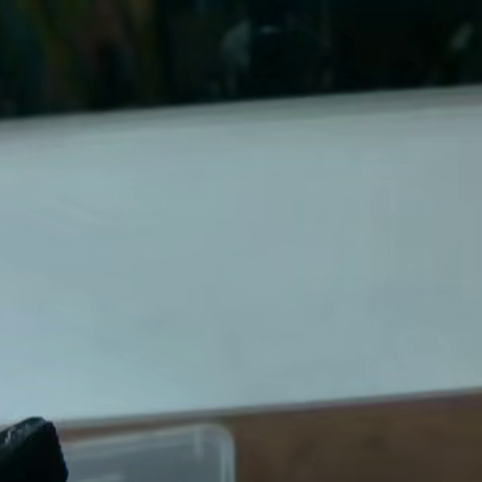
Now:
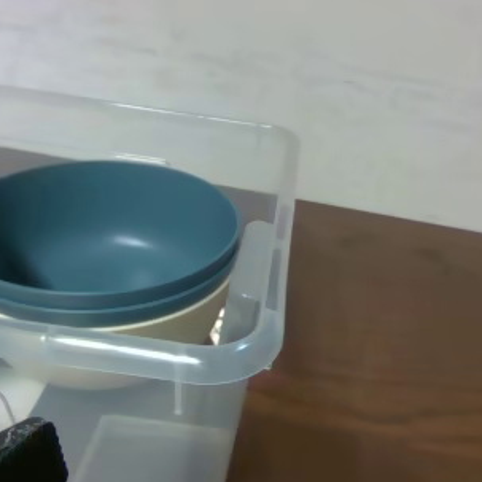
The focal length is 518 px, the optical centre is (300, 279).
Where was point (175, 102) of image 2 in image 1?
[115, 364]
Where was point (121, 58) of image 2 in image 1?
[58, 342]
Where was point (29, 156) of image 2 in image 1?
out of view
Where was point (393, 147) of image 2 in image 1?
[314, 352]
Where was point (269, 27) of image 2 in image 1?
[181, 293]
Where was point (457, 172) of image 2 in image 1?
[374, 357]
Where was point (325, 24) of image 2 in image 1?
[228, 281]
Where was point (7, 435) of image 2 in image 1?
on the gripper
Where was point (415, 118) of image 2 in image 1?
[326, 329]
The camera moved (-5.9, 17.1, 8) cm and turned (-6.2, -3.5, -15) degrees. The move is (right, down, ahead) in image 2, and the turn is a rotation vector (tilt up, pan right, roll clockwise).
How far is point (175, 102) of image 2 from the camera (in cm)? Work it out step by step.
Match in image 1: (115, 364)
Lens distortion: small
Without the rotation = (115, 364) rotated by (6.2, 3.5, 15) degrees = (143, 262)
Parallax in y = 262 − 102 = 160 px
Pixels from centre = 262 − 279 = -17 px
Depth = (focal length × move down − pixels from centre × move ahead) ÷ parallax = (518 × 17.1 − (-17) × 8) ÷ 160 = (8857.8 − (-136)) ÷ 160 = 8993.8 ÷ 160 = 56.2 cm
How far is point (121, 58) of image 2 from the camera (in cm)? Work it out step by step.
Match in image 1: (58, 342)
Lens distortion: small
Without the rotation = (58, 342) rotated by (6.2, 3.5, 15) degrees = (95, 227)
Parallax in y = 227 − 58 = 169 px
Pixels from centre = 227 − 279 = -52 px
Depth = (focal length × move down − pixels from centre × move ahead) ÷ parallax = (518 × 17.1 − (-52) × 8) ÷ 169 = (8857.8 − (-416)) ÷ 169 = 9273.8 ÷ 169 = 54.9 cm
